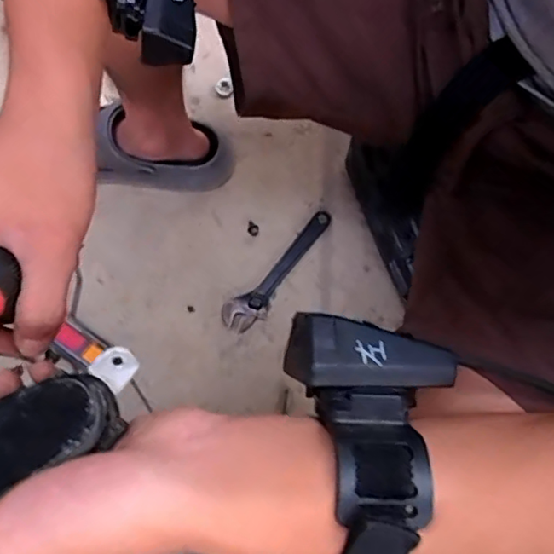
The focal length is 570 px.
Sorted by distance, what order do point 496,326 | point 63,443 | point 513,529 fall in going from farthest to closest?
point 496,326 → point 63,443 → point 513,529

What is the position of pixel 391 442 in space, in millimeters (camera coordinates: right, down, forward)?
(44, 63, 218)

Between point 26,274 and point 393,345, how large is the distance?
0.164 metres

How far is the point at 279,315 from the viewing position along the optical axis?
0.730 metres

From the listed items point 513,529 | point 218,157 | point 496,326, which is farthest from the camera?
point 218,157

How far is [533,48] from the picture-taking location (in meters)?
0.363

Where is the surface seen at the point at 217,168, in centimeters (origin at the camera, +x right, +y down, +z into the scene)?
(-7.6, -13.9, 73.2)

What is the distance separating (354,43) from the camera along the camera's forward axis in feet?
1.292

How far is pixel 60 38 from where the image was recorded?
0.855 feet

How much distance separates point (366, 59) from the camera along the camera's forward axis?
0.404 metres

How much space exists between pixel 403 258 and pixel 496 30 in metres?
0.316

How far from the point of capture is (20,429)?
0.803 feet

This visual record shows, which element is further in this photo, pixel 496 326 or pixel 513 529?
pixel 496 326

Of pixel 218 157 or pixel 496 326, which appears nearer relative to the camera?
pixel 496 326

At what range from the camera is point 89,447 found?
23.9 centimetres

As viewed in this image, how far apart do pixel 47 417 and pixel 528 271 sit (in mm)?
282

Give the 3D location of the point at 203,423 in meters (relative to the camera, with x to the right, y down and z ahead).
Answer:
(-0.030, 0.059, 0.230)

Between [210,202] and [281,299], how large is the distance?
15.8 cm

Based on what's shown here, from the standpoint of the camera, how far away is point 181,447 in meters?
0.220

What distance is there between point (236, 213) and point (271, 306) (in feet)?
0.427

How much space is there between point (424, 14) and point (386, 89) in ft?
0.182

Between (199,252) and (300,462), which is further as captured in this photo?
(199,252)

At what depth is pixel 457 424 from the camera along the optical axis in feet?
0.789
